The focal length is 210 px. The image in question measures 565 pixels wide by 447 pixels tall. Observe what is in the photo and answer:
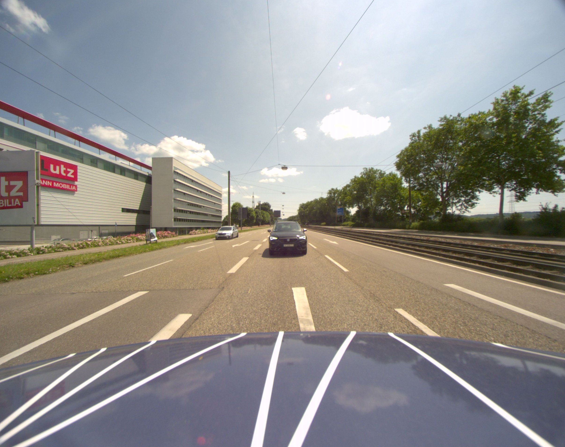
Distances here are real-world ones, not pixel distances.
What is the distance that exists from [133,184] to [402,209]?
8877 centimetres

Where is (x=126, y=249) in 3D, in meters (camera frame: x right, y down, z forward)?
(-10.04, 1.67, 13.65)

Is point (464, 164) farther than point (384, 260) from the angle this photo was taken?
Yes

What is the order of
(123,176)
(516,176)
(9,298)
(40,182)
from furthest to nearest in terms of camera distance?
(123,176) → (516,176) → (40,182) → (9,298)

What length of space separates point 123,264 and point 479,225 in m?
37.6

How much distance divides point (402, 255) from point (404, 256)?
22cm

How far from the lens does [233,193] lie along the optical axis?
133 ft

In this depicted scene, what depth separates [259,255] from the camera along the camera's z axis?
10.9 meters

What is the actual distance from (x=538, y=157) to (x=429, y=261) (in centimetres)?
2455

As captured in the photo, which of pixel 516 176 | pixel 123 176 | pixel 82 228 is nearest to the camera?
pixel 516 176

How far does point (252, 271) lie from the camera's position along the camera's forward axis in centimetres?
748

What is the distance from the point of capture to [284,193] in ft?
161

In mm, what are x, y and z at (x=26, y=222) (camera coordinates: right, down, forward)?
(-14503, -62, 11991)

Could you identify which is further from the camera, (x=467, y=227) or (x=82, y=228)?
(x=82, y=228)

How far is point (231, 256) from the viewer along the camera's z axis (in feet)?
36.0

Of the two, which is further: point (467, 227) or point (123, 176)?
point (123, 176)

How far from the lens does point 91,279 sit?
7.05 metres

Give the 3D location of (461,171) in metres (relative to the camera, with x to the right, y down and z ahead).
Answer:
(21.69, -6.30, 25.94)

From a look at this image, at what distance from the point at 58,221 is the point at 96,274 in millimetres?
66586

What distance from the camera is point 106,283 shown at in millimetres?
6398

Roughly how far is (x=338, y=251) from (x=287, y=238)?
3.39 metres

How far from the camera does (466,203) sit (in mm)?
34311

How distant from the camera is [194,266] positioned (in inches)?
338
